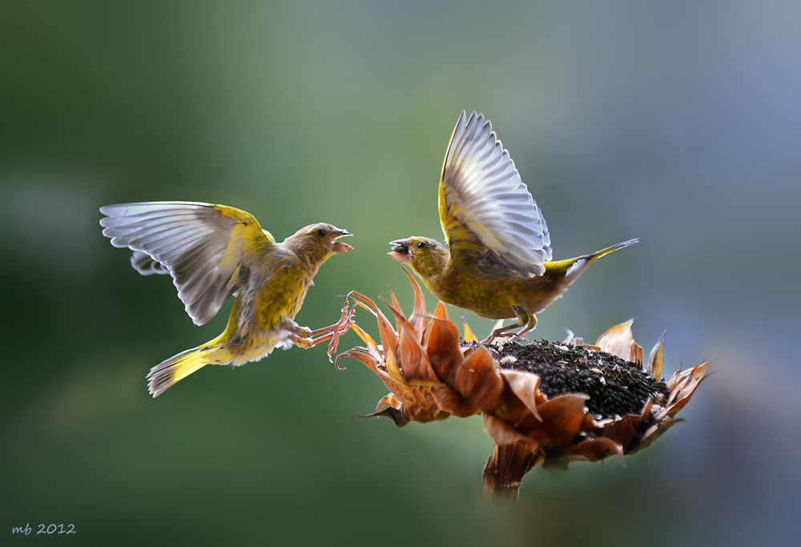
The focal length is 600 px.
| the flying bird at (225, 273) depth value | 0.38 m |
